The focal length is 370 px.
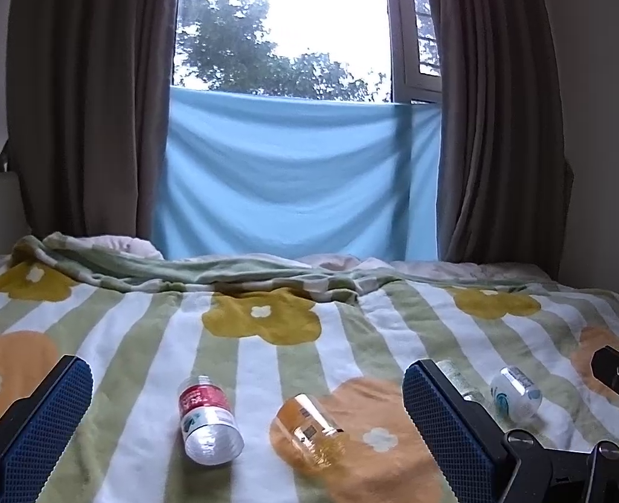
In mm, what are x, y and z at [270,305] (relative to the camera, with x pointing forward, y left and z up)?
(793, 83, -115)

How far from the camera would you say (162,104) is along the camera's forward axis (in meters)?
1.08

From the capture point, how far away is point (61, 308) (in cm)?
59.2

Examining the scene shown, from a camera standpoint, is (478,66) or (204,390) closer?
(204,390)

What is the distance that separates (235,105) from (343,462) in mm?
1156

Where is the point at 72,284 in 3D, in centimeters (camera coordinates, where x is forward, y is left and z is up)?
(70.9, 52.7, -7.3)

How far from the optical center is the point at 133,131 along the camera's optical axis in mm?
1008

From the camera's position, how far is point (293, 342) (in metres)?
0.67

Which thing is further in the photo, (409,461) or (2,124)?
(2,124)

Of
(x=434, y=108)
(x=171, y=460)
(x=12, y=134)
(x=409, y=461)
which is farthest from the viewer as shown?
(x=434, y=108)

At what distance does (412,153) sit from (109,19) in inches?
47.77

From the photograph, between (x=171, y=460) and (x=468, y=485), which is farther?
(x=171, y=460)

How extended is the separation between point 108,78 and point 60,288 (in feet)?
2.25

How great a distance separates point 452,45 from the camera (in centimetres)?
118.6

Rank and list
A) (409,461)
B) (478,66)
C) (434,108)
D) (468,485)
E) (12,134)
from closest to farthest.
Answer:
(468,485)
(409,461)
(12,134)
(478,66)
(434,108)

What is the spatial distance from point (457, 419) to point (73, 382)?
106mm

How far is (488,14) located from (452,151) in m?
0.61

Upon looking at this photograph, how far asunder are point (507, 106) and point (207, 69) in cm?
114.3

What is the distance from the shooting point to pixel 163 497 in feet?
0.97

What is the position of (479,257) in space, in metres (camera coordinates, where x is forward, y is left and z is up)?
(1.328, -0.660, -0.019)

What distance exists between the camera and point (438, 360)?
63.5 cm

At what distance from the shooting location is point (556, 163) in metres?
1.22

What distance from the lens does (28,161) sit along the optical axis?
3.088 feet
